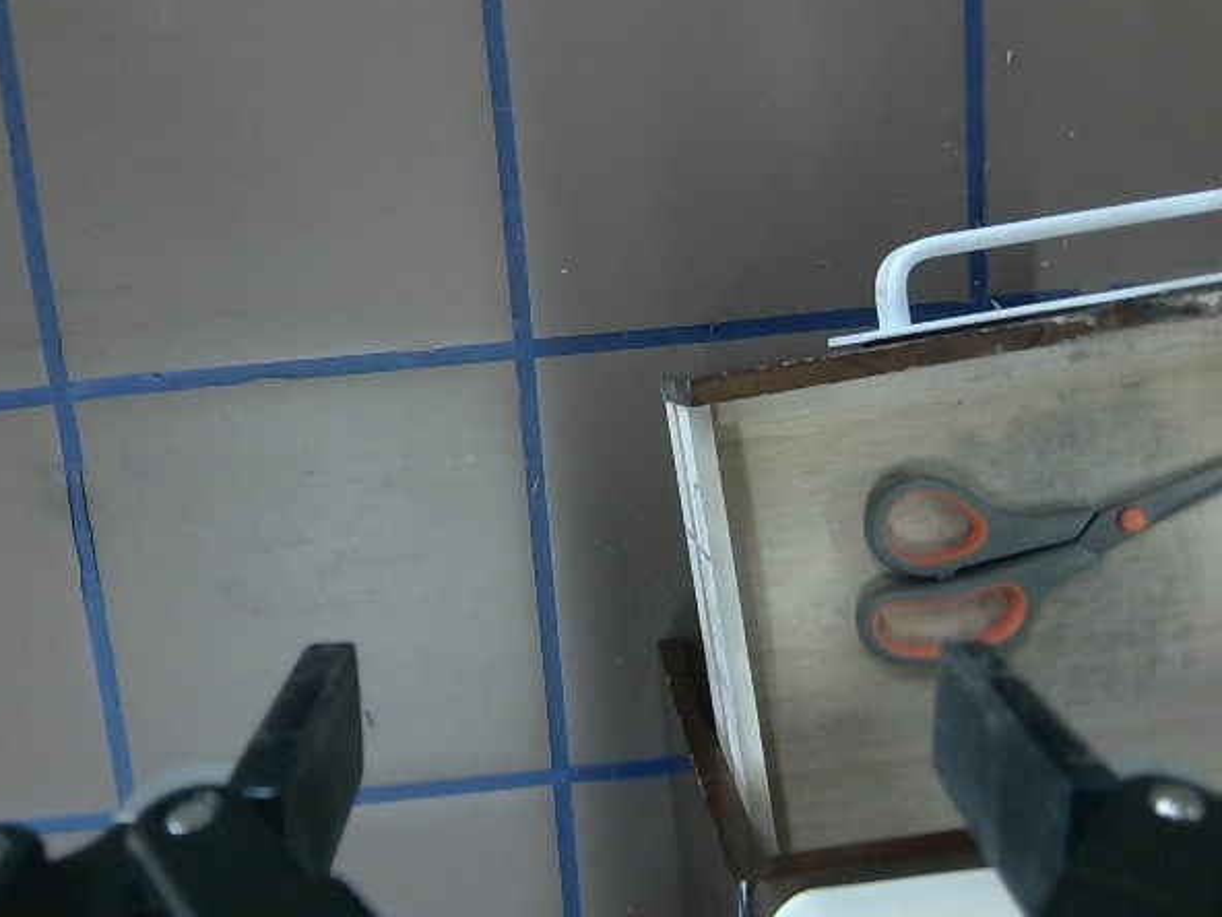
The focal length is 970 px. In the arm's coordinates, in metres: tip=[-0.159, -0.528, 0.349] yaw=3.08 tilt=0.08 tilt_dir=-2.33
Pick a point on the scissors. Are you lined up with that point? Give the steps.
Scissors: pixel (989, 564)
Spot straight below the gripper: (580, 398)
Offset right in the image ≈ 0.161 m
Offset up in the image ≈ -0.056 m
Image right, in the arm's axes = (cos(yaw), sin(yaw)) = (cos(3.08), sin(3.08)) = (-0.998, 0.062)
Image up, in the arm's axes = (-sin(yaw), cos(yaw)) = (-0.062, -0.998)
Move = offset right * image right + offset up * image up = 0.161 * (-0.998, 0.062) + (-0.056) * (-0.062, -0.998) = (-0.157, 0.066) m
Goal = tip + move = (-0.159, -0.528) + (-0.157, 0.066) = (-0.316, -0.462) m
Distance to move = sqrt((-0.157)^2 + 0.066^2) = 0.170 m
Lined up (within 0.02 m)? 0.170 >= 0.02, so no
